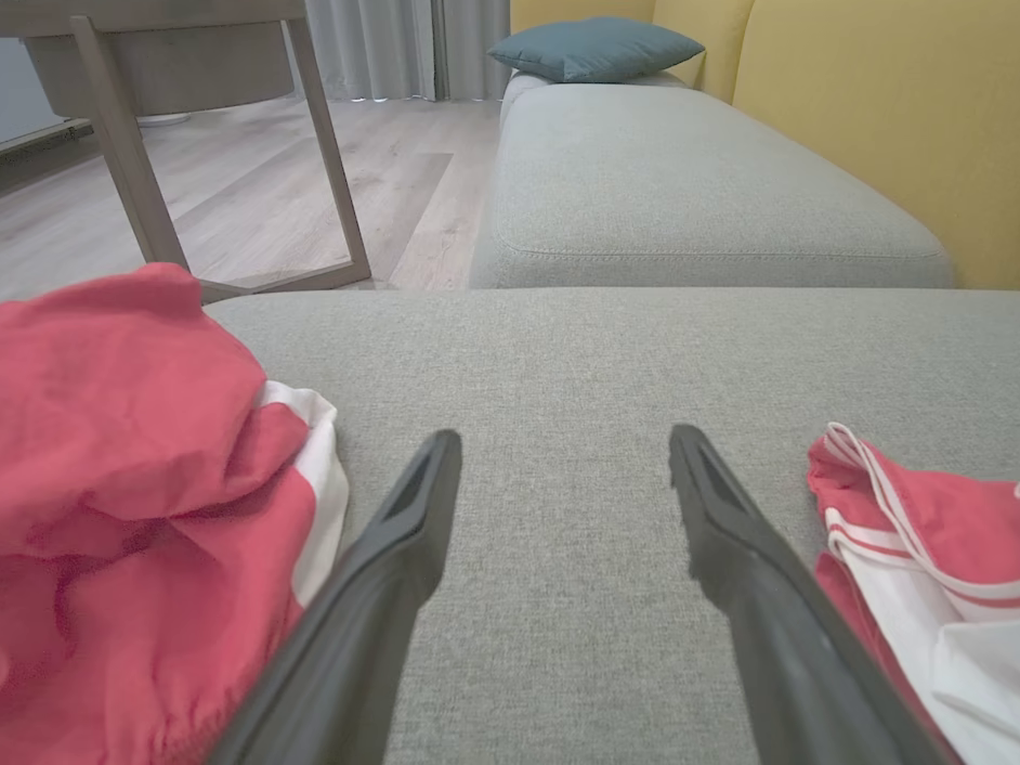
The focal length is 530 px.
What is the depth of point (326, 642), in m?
0.062
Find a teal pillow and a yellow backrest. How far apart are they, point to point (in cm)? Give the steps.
Teal pillow: pixel (589, 47), depth ~ 144.2 cm
Yellow backrest: pixel (1008, 127), depth ~ 56.2 cm
Offset across the image ~ 79.1 cm
Depth offset = 144.2 - 56.2 = 88.0 cm
Straight-line distance = sqrt(offset across the image**2 + depth offset**2) = sqrt(79.1**2 + 88.0**2) = 118.3 cm
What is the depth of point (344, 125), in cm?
261.9
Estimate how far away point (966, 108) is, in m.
0.622
